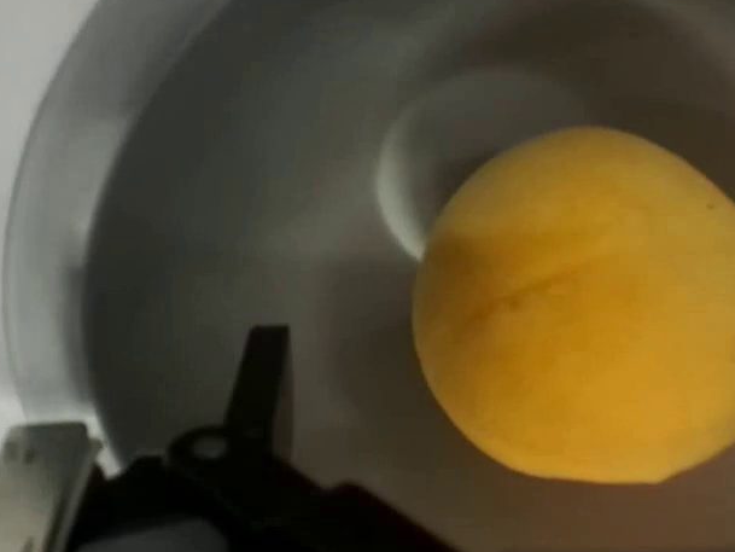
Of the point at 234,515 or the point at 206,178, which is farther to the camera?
the point at 206,178

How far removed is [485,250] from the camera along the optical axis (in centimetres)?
13.3

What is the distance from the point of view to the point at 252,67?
0.378 feet

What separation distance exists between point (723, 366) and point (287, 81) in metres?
0.078

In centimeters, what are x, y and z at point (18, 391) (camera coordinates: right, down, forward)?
(-5.2, 1.7, 13.4)

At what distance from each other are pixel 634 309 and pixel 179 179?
6.9cm

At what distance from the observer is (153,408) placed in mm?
141

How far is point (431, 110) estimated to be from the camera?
132 millimetres

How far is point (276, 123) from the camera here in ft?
0.405

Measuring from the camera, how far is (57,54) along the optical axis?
111 mm

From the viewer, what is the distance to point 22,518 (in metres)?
0.101

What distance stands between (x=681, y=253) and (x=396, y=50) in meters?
0.052

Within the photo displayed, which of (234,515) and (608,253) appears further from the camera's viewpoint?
(608,253)

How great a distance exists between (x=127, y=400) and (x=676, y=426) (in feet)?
0.279

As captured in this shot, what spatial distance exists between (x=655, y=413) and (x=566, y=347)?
1.7 centimetres

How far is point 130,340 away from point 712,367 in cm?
8.8

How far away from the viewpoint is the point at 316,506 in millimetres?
96

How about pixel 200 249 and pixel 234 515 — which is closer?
pixel 234 515

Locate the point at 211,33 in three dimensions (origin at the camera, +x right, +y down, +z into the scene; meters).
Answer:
(-0.019, -0.030, 0.109)

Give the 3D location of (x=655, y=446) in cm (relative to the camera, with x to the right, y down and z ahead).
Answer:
(4.4, 2.6, 13.6)

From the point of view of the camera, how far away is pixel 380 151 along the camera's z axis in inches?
5.28
